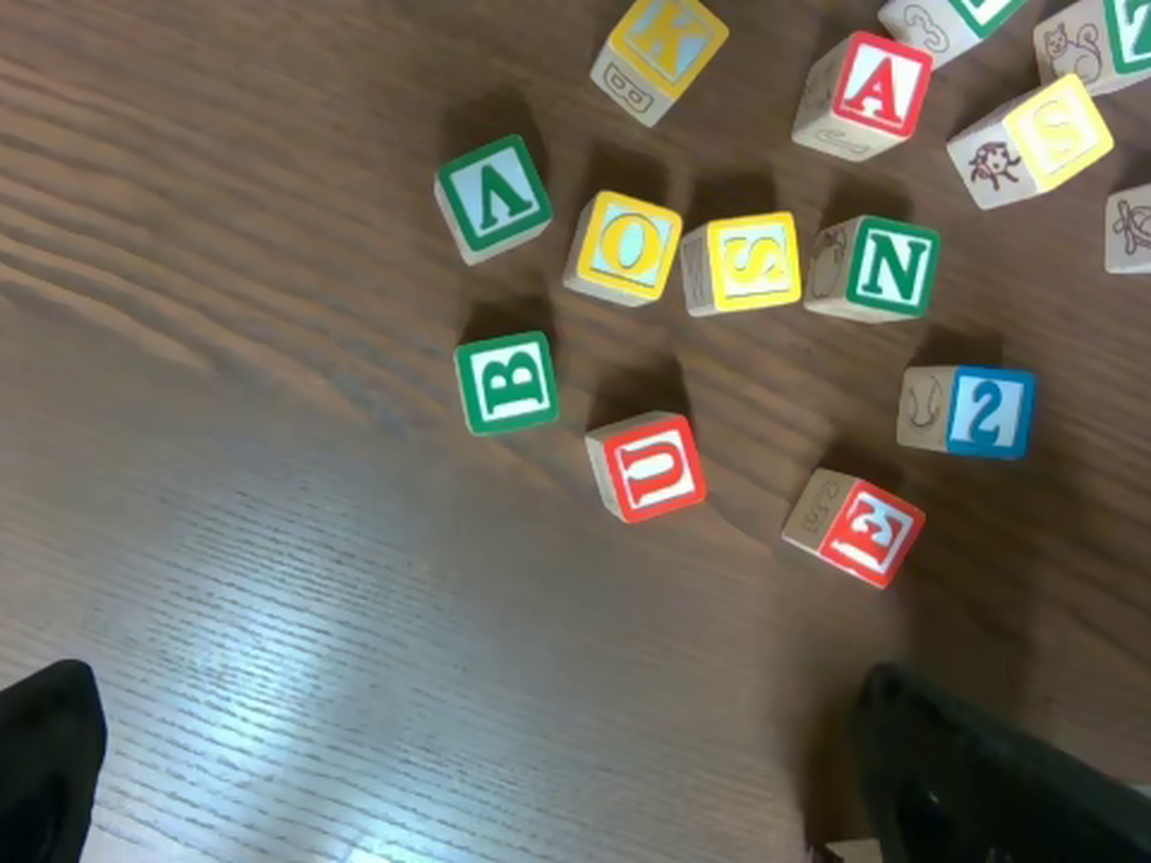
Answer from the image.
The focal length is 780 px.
check: width of the cube seen at column 490, row 190 < 2 centimetres? True or false?
False
